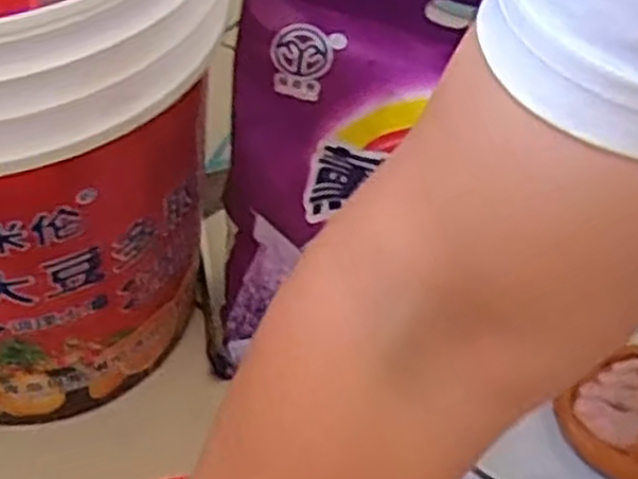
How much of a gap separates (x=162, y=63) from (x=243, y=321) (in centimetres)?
27.8

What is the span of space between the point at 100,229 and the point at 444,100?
278mm

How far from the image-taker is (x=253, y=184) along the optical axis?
0.609 meters

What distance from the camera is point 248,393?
30.4 centimetres

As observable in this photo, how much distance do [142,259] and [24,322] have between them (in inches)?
3.27

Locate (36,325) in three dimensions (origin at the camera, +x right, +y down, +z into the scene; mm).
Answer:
(-178, 55, 523)

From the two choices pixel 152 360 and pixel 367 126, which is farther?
pixel 152 360

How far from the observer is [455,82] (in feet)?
0.863

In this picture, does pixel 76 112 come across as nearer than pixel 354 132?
Yes

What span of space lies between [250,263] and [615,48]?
462mm

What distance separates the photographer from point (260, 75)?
21.56 inches

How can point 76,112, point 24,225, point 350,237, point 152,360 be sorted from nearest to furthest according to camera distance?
point 350,237 → point 76,112 → point 24,225 → point 152,360

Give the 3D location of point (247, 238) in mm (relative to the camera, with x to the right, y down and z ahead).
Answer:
(-55, -1, 640)

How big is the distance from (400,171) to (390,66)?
0.888 feet

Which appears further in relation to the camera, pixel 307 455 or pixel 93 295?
pixel 93 295

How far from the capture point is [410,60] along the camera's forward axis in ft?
1.720

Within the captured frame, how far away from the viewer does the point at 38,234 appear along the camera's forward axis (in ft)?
1.504

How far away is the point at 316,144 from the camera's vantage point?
0.577 m

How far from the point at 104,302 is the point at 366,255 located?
31.0 cm

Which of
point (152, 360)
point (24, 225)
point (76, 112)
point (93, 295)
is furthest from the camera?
point (152, 360)

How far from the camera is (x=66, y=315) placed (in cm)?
52.8

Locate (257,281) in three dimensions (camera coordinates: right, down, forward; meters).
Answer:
(-0.048, 0.031, 0.644)

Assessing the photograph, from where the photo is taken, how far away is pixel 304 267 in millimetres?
292
